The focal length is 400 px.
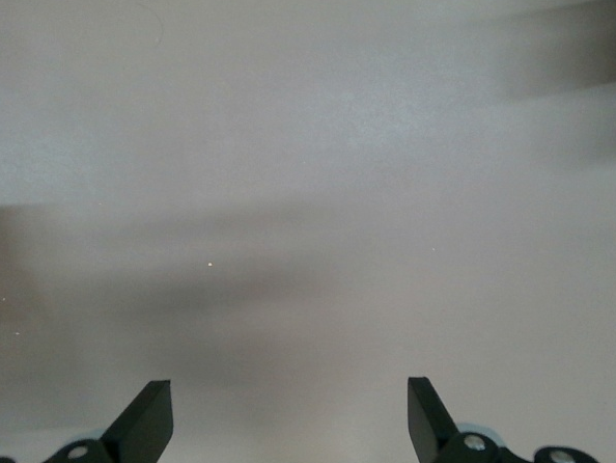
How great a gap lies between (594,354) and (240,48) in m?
0.654

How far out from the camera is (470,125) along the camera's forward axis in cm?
51.9

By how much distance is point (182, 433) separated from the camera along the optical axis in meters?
0.621

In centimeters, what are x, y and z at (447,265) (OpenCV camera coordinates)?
(19.4, 4.7, 55.4)

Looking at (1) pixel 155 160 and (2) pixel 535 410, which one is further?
(2) pixel 535 410

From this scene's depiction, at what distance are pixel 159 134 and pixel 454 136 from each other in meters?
0.392

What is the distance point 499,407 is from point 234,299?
0.427m

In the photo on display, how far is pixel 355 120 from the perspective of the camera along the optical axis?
52.6cm

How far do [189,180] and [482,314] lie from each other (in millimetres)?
452

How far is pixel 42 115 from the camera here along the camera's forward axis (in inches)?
21.45

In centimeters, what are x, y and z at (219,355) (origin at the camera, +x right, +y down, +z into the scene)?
(-13.2, 18.4, 59.5)

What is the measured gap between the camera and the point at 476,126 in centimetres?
51.9

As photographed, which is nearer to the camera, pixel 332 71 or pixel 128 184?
pixel 332 71

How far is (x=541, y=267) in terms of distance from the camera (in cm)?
54.8

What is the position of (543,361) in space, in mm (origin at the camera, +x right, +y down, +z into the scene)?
(346, 191, 572)

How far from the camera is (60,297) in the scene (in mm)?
591

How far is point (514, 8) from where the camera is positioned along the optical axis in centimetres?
49.2

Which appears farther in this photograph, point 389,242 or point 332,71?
point 389,242

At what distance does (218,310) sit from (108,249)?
17.8 centimetres

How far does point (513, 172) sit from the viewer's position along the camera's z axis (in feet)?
1.729

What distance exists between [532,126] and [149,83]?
503mm
